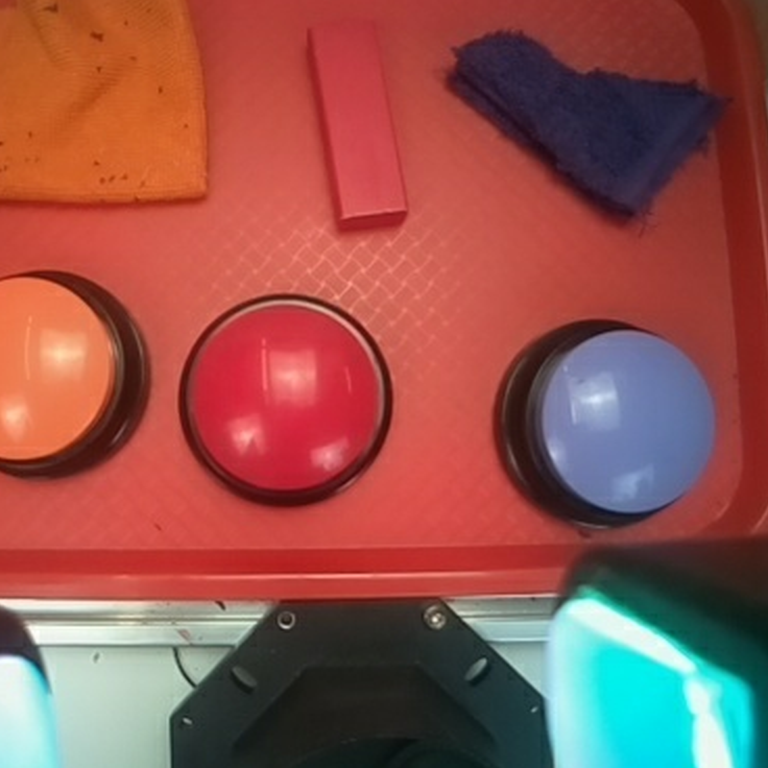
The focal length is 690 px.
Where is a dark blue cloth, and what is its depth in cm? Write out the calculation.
Pixel: (591, 115)
Edge pixels: (492, 34), (680, 168)
Size in the image = sqrt((680 - 492)^2 + (168 - 34)^2) = 231 px
Real size ≈ 9.9 cm
Depth = focal length * real size / size in the image = 690 * 9.9 / 231 = 29.6 cm
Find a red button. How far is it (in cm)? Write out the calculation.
Pixel: (286, 393)
Edge pixels: (212, 327), (357, 472)
Size in the image = sqrt((357 - 212)^2 + (472 - 327)^2) = 205 px
Real size ≈ 7.8 cm
Depth = focal length * real size / size in the image = 690 * 7.8 / 205 = 26.3 cm
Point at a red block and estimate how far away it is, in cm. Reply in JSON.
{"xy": [353, 124], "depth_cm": 28.3}
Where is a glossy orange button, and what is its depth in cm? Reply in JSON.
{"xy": [32, 370], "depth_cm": 25.7}
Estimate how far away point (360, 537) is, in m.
0.284
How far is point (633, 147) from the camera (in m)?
0.283
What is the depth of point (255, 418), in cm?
25.5
